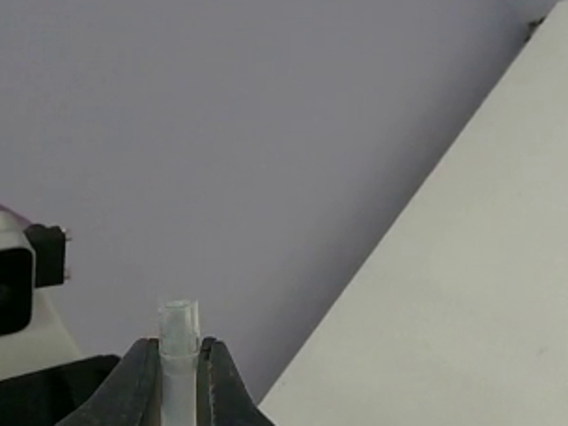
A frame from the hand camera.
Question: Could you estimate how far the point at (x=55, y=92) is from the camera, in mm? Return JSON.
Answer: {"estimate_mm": 724}

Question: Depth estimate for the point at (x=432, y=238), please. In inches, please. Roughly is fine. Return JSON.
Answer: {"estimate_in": 30}

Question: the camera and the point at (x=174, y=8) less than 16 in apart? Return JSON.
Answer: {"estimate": false}

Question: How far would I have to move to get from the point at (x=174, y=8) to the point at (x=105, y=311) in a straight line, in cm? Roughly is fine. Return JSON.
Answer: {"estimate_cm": 32}

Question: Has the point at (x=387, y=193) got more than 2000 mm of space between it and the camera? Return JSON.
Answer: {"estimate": false}

